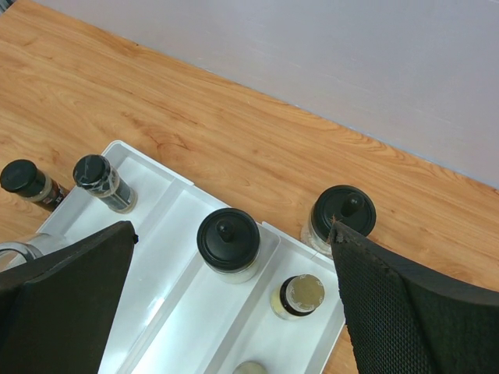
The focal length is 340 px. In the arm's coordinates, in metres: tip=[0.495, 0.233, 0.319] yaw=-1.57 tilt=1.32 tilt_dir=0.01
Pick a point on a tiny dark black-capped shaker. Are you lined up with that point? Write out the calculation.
Tiny dark black-capped shaker: at (25, 181)
Spot straight below the gripper: (242, 304)
Offset right in the picture ~ -0.240 m
Offset up in the picture ~ 0.118 m
Picture right, in the arm's axes = (cos(yaw), sin(yaw)) = (cos(-1.57), sin(-1.57)) = (0.001, -1.000)
Picture up, in the arm's axes = (-sin(yaw), cos(yaw)) = (1.000, 0.001)
Move = offset right * picture right + offset up * picture up = -0.240 * (0.001, -1.000) + 0.118 * (1.000, 0.001) = (0.118, 0.240) m
Target = tip + move = (0.495, 0.233) + (0.118, 0.240) = (0.613, 0.473) m
Length of the move = sqrt(0.118**2 + 0.240**2) = 0.267 m
Lined up (within 0.02 m)? 0.267 >= 0.02, so no
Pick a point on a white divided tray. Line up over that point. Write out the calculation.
White divided tray: at (197, 323)
Spot straight below the gripper: (242, 304)
Offset right in the picture ~ -0.053 m
Offset up in the picture ~ -0.022 m
Picture right, in the arm's axes = (cos(yaw), sin(yaw)) = (cos(-1.57), sin(-1.57)) = (0.001, -1.000)
Picture up, in the arm's axes = (-sin(yaw), cos(yaw)) = (1.000, 0.001)
Move = offset right * picture right + offset up * picture up = -0.053 * (0.001, -1.000) + (-0.022) * (1.000, 0.001) = (-0.022, 0.053) m
Target = tip + move = (0.495, 0.233) + (-0.022, 0.053) = (0.473, 0.286) m
Length of the move = sqrt((-0.022)**2 + 0.053**2) = 0.057 m
Lined up before the move (within 0.02 m)? 0.057 >= 0.02, so no
